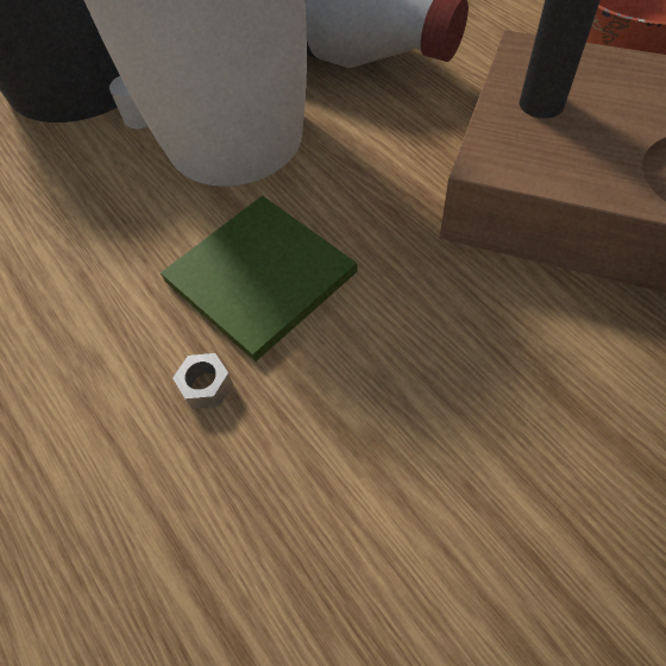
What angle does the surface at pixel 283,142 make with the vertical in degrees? 10
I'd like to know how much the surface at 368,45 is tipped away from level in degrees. 77
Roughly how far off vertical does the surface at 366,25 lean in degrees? 12
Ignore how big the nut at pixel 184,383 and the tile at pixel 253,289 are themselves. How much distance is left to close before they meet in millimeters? 11
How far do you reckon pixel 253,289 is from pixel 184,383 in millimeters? 52
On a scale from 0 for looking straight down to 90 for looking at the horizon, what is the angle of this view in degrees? 31
